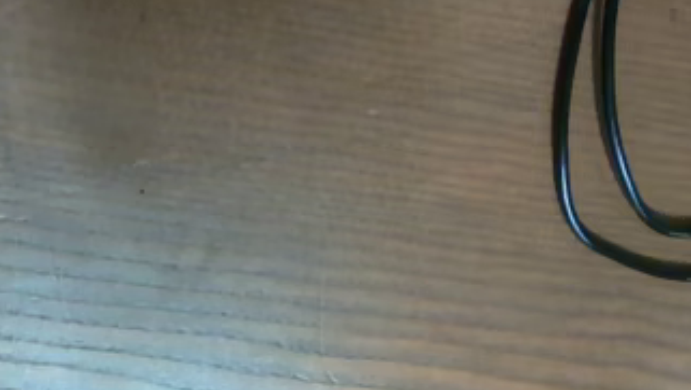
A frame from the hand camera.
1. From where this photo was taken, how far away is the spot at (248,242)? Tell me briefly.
About 8.8 in from the camera.
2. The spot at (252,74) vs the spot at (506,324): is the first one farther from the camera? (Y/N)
N
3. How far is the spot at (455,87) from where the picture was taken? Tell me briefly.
Close to 9.4 in.
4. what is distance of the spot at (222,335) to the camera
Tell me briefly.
Looks like 8.8 in.
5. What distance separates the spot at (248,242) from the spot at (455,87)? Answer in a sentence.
They're about 3.4 in apart.
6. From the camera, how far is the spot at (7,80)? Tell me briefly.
Estimated at 7.8 in.
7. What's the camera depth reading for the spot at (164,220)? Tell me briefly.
Estimated at 8.5 in.
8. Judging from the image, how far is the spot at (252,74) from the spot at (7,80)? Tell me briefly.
Looks like 2.8 in.
